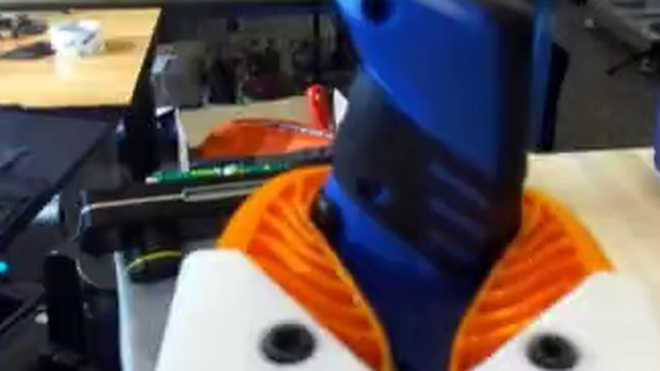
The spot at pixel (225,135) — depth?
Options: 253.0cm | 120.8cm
120.8cm
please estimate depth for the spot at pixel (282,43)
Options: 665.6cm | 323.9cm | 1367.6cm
323.9cm
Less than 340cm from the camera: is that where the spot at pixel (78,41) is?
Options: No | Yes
Yes
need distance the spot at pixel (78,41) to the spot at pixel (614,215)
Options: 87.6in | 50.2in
50.2in
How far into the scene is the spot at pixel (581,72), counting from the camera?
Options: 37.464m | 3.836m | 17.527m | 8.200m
3.836m
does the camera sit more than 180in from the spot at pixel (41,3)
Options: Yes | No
No
